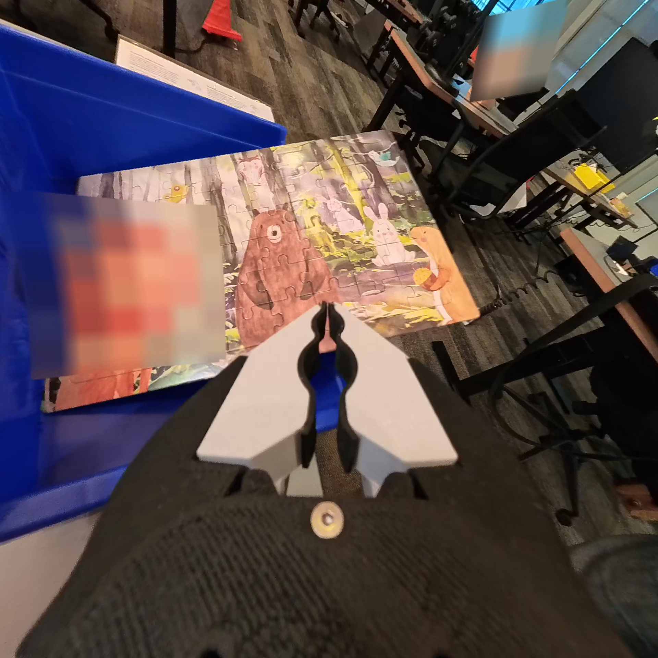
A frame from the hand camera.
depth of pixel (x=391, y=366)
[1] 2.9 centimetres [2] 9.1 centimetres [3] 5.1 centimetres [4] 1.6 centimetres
2
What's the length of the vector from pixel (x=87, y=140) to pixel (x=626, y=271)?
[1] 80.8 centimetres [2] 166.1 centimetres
2
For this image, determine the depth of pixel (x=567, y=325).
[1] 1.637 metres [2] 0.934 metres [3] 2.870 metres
2
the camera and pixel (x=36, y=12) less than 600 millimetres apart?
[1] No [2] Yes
1
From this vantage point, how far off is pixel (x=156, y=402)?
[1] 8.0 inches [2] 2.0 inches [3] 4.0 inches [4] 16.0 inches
1
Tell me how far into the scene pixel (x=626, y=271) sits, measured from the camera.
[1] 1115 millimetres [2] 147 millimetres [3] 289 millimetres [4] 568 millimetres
1
